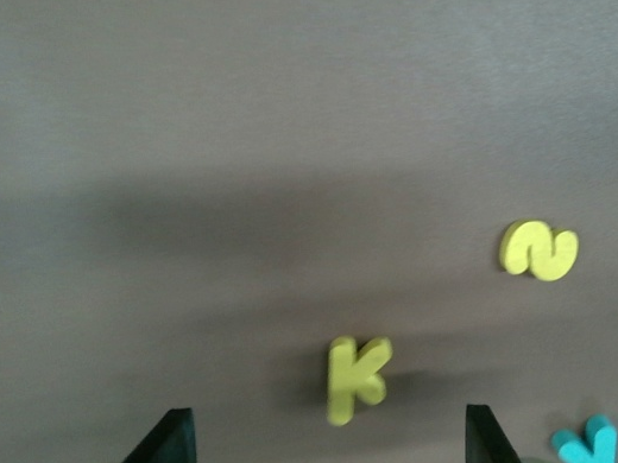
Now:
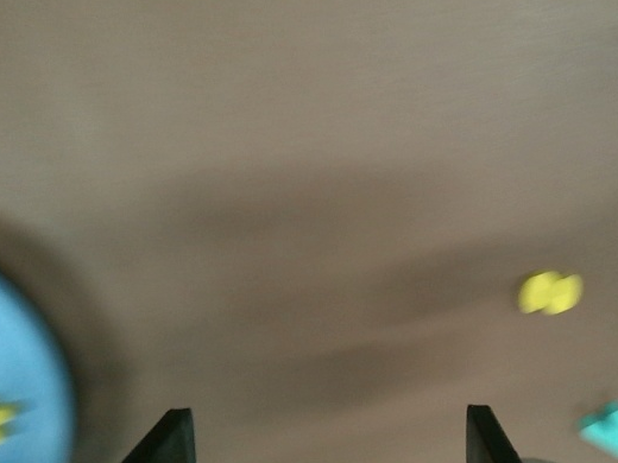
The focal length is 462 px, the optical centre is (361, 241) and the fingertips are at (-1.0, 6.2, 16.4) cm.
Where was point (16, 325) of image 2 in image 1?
out of view
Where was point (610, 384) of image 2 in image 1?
[595, 392]
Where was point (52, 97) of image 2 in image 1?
out of view
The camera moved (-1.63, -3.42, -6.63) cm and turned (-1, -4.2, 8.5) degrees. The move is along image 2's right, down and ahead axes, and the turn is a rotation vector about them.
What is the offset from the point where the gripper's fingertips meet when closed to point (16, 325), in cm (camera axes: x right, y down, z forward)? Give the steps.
Match in image 1: out of view, so can't triangulate
Estimated depth ≈ 22.9 cm
Right of the camera ≈ -17.3 cm
Down from the camera ≈ 4.2 cm
From the fingertips = (right, down, depth) − fingertips = (-17.3, 4.2, 22.9) − (-1.0, 6.2, 16.4) = (-16.3, -2.0, 6.5) cm
Would closing now pinch that exact spot? no
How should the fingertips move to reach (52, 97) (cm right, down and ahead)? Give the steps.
Match in image 1: out of view, so can't triangulate
Estimated depth ≈ 21.2 cm
Right of the camera ≈ -14.3 cm
Down from the camera ≈ -6.7 cm
From the fingertips = (right, down, depth) − fingertips = (-14.3, -6.7, 21.2) − (-1.0, 6.2, 16.4) = (-13.3, -12.9, 4.8) cm
Would closing now pinch that exact spot? no
